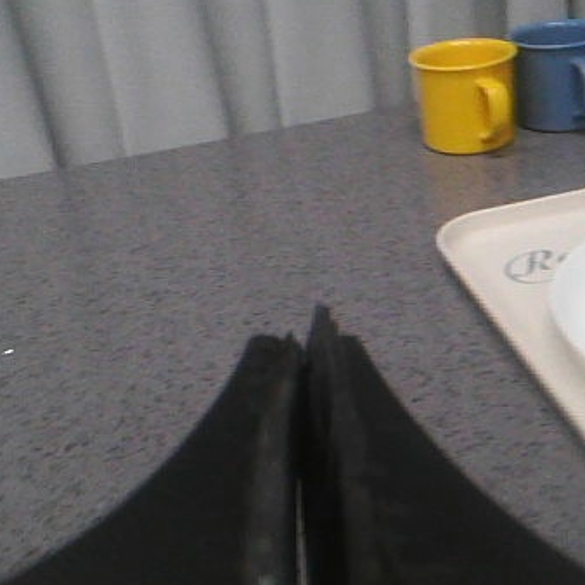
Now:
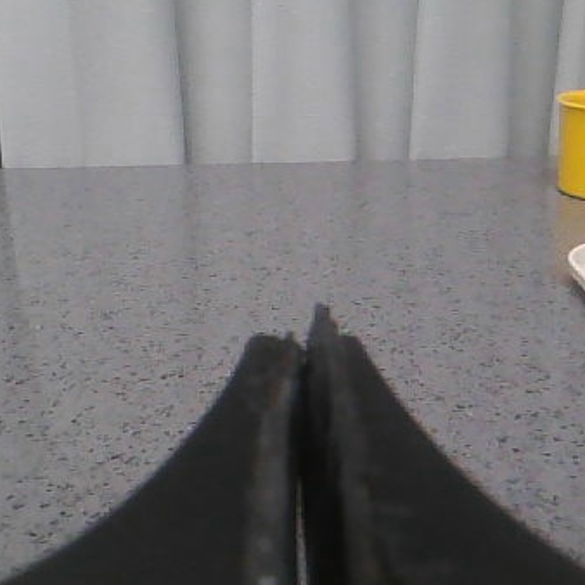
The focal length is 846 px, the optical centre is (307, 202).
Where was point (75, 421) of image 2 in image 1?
out of view
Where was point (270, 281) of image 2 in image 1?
[161, 311]
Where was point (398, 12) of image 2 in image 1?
out of view
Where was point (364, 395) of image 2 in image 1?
on the gripper
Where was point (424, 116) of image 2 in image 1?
[290, 85]
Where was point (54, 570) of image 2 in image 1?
on the gripper
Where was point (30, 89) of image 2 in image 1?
out of view
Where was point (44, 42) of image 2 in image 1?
out of view
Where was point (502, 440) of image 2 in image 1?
hidden
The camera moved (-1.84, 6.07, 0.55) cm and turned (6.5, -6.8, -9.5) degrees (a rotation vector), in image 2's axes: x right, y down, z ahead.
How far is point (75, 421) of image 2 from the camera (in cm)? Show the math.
Match in image 1: out of view, so can't triangulate
Estimated depth ≈ 32.7 cm
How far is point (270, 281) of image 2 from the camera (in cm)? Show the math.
Match in image 1: (161, 311)
Lens distortion: small
With the camera's turn undone = (161, 311) rotated by (-6.5, 6.8, 9.5) degrees = (237, 390)
Parallax in y = 390 - 281 = 109 px
Pixels from centre = 390 - 202 = 188 px
Depth = (focal length · move down - pixels from centre · move ahead) / parallax = (846 · 6.07 - 188 · 0.55) / 109 = (5135.22 - 103.4) / 109 = 5031.82 / 109 = 46.2 cm
